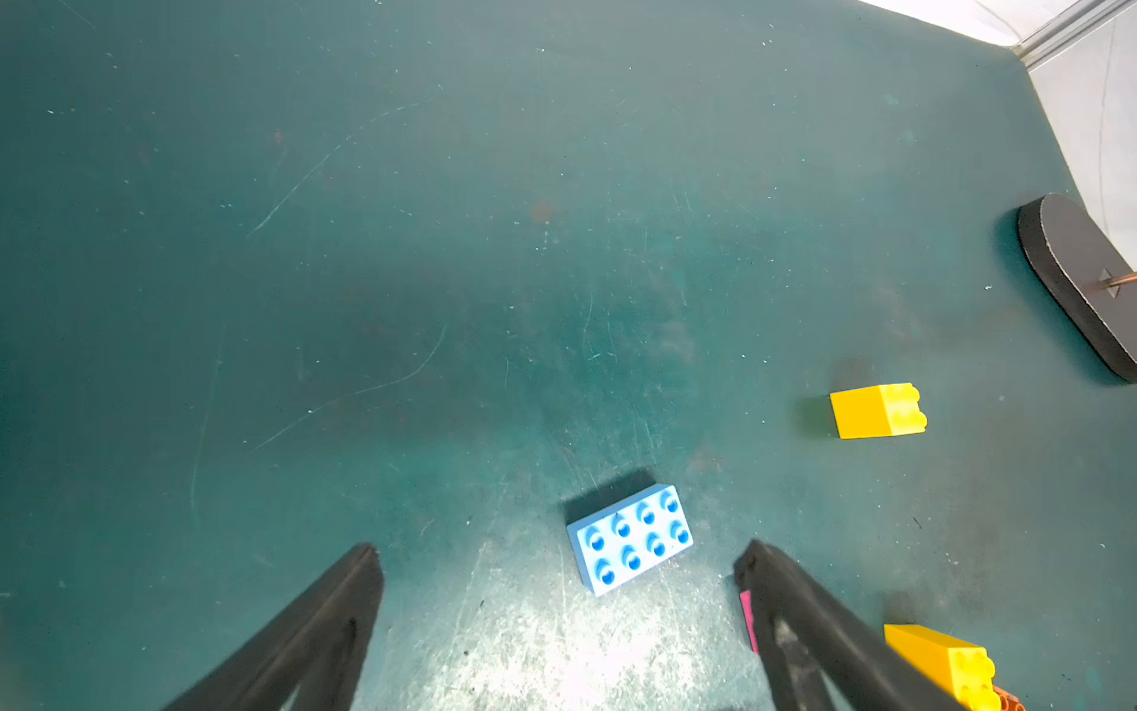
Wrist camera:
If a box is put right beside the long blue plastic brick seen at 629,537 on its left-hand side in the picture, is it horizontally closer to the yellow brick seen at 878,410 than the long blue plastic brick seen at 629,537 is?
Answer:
no
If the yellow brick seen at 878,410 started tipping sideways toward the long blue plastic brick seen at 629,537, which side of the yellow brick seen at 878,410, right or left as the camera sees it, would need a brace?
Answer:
left
